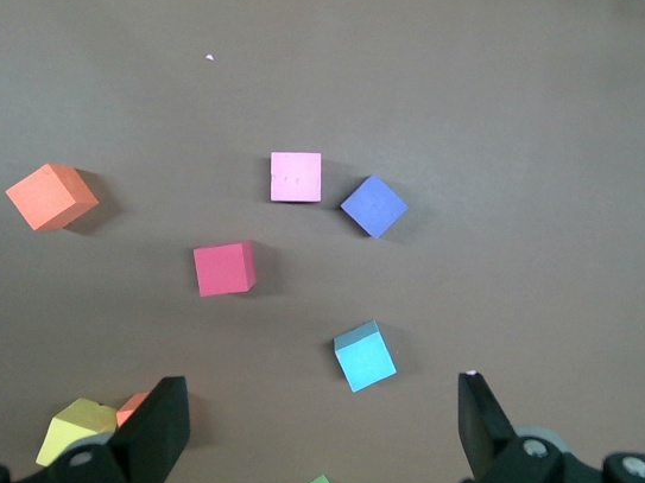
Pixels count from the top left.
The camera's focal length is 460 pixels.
In the frame, the pink block @ 226,271 relative to the blue block @ 373,205 is on the left.
Gripper direction (vertical, image) to get away from the blue block @ 373,205: down.
